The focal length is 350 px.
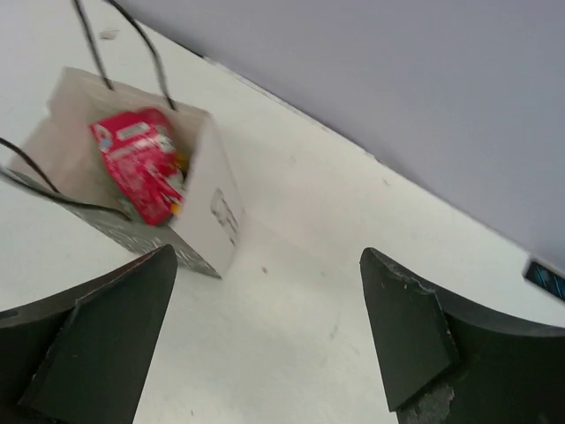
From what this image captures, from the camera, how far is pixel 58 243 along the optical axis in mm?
439

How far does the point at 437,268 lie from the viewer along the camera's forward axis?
17.41 inches

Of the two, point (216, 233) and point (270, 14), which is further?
point (270, 14)

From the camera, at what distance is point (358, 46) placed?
36.8 cm

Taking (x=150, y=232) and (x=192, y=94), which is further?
(x=192, y=94)

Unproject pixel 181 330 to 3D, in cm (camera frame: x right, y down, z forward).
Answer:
(-12.0, 13.4, 40.7)

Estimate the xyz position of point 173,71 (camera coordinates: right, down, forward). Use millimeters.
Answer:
(-171, -227, 537)

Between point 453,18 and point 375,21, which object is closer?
point 453,18

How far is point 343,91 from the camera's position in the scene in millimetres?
436

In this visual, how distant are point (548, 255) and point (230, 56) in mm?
519

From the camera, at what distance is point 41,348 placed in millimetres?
68

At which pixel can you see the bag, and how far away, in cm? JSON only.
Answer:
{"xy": [214, 205], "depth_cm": 31.8}

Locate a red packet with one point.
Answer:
[141,172]

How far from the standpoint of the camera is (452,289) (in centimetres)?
43.3

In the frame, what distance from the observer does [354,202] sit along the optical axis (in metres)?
0.470

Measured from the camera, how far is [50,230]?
44.4 centimetres

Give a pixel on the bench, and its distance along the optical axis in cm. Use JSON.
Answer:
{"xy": [291, 353], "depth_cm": 40.2}

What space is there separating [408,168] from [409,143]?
0.151 ft

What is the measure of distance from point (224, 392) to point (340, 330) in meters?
0.150

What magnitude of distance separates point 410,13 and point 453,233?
0.279 metres
